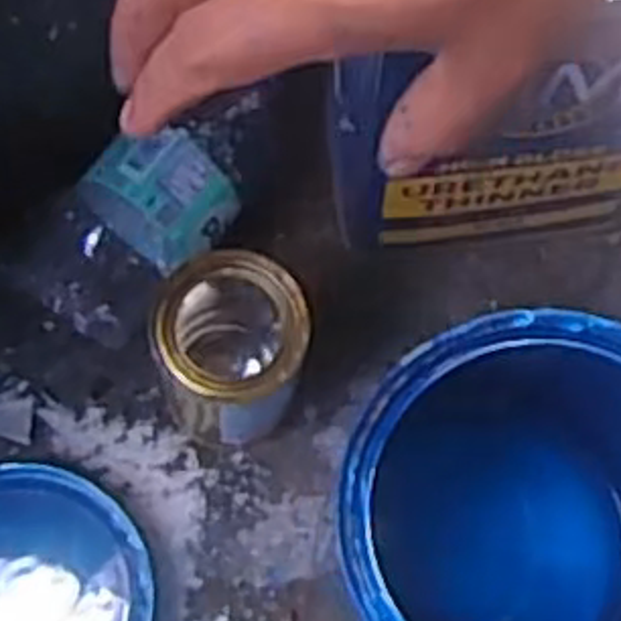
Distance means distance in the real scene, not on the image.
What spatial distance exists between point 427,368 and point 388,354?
8.38 inches

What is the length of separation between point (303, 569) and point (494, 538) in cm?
10.4

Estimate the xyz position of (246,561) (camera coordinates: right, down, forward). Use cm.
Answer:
(-3.5, 13.8, 66.9)

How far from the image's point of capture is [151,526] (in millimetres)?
675

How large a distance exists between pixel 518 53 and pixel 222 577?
1.372 ft

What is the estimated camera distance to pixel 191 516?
0.68 m

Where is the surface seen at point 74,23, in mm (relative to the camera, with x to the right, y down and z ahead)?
(-108, -130, 570)

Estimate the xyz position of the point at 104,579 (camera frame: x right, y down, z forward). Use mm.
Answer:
(-111, 145, 652)

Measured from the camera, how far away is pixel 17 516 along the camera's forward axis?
2.174 ft

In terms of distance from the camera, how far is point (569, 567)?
25.24 inches

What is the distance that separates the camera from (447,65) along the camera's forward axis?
0.33 m

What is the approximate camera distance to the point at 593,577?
63.5cm

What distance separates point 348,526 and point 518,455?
0.727 feet

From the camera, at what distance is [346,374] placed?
706 mm

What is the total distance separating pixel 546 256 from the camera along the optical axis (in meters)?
0.73

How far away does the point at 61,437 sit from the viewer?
26.92 inches
